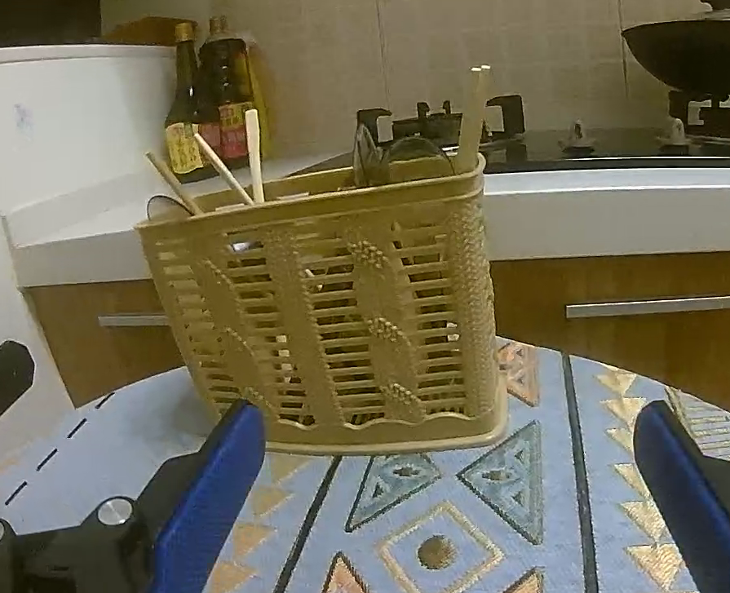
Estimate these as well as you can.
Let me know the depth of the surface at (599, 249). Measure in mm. ~329 millimetres.
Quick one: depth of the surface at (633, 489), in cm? ~19.9 centimetres.
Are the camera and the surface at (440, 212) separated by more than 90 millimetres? Yes.
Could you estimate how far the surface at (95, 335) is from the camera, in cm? ~53.5 centimetres.
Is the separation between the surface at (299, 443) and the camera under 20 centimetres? No.
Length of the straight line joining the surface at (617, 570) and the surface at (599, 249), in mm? ~232 millimetres.
